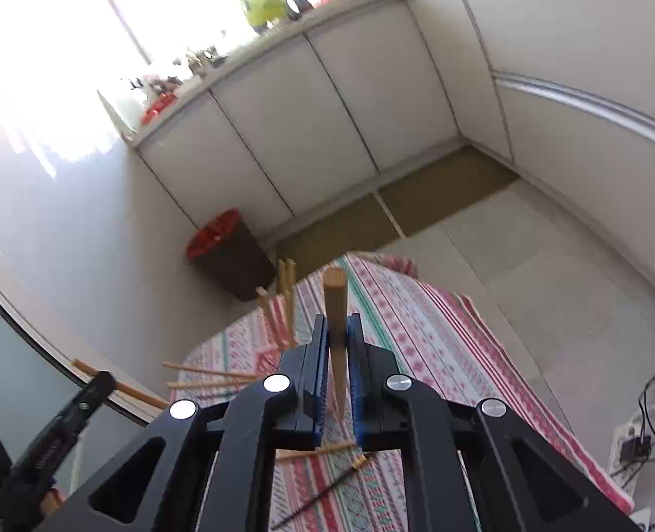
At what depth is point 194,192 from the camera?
1150 mm

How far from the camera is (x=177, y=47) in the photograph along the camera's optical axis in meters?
1.214

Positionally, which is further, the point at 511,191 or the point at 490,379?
the point at 511,191

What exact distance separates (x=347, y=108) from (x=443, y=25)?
0.482m

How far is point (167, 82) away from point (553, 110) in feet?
5.682

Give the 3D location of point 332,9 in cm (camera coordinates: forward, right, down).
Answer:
(77.6, 0.7, -88.6)

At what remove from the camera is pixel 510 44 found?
48.1 cm

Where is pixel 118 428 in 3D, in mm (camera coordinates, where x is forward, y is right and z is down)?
(434, -417, 329)

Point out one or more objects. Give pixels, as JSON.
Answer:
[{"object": "square-ended chopstick", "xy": [335, 318]}]

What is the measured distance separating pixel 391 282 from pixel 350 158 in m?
0.783

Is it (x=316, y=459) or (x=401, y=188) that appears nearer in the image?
(x=316, y=459)

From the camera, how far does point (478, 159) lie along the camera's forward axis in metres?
1.067

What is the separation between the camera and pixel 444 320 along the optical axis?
1.360ft

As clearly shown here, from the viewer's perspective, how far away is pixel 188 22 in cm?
114.0

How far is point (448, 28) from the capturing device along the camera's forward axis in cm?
67.4

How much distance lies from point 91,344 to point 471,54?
4.246 ft

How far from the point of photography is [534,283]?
0.623 metres
